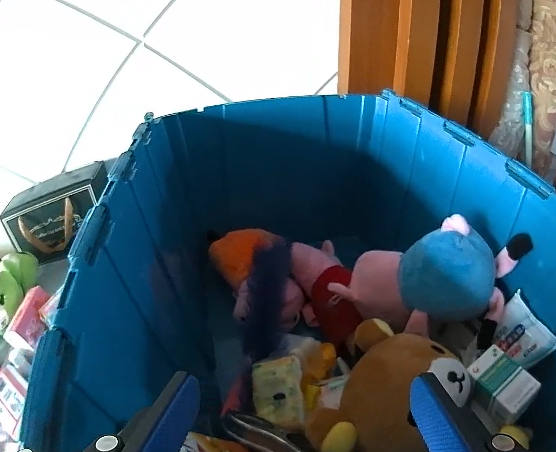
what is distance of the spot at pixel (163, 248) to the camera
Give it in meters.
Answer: about 0.344 m
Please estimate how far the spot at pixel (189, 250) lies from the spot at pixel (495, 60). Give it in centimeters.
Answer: about 87.4 cm
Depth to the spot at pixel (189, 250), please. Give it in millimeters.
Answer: about 481 mm
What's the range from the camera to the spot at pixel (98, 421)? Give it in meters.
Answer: about 0.118 m
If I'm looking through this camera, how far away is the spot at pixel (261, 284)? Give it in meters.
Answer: about 0.435 m
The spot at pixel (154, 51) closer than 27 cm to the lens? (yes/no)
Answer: no
